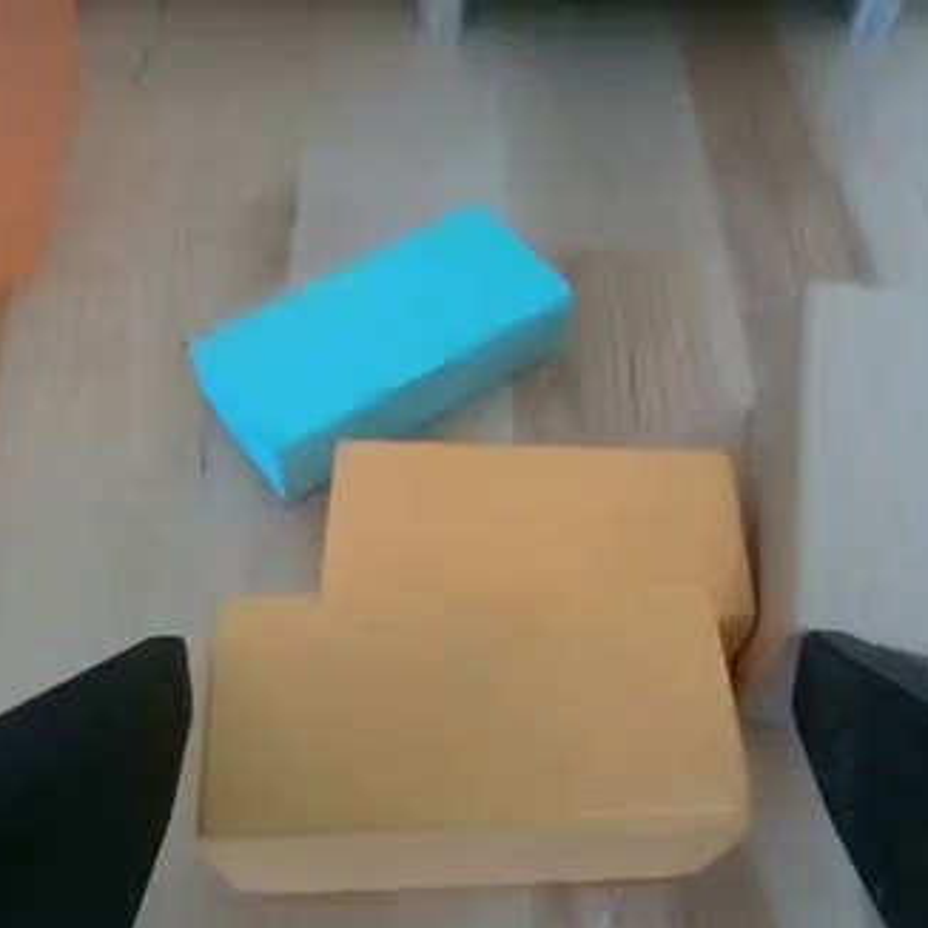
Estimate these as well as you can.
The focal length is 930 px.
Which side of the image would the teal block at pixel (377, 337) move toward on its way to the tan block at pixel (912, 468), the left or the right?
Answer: right
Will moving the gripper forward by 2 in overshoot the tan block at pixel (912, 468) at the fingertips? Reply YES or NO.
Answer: YES
